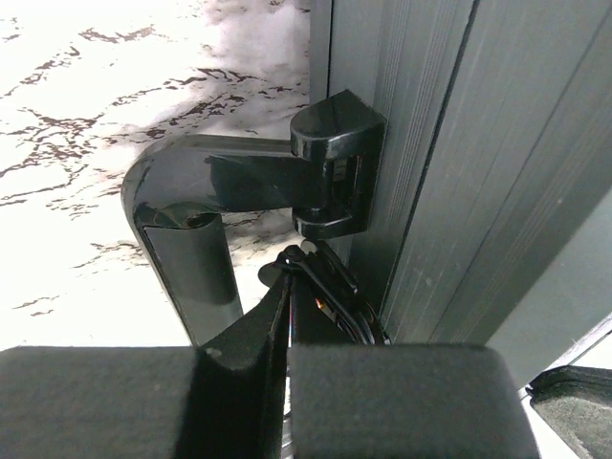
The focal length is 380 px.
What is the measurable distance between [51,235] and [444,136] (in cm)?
11.2

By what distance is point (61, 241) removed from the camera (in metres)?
0.114

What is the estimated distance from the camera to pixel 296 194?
0.098 meters

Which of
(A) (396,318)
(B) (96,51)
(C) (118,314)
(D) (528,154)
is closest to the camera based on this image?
(D) (528,154)

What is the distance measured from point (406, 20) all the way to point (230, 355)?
7.1 centimetres

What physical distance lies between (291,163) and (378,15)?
3.6 cm

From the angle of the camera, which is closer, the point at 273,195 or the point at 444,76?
the point at 444,76

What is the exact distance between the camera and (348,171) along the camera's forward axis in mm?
94

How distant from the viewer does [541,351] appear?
0.255 feet

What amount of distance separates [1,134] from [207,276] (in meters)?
0.066

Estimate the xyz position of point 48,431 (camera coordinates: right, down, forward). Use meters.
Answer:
(-0.020, 0.015, 0.029)

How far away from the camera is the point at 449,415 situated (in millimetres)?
30

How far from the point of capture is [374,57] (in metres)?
0.079

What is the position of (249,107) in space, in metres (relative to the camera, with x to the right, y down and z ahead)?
(-0.019, -0.039, 0.116)

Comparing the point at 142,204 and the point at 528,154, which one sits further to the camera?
the point at 142,204

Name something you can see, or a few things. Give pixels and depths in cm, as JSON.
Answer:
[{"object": "latch", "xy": [330, 287], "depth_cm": 13.5}, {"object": "handle mount", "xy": [335, 158], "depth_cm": 8.7}]

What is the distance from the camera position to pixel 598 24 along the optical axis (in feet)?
0.144

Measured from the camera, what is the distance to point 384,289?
0.371ft
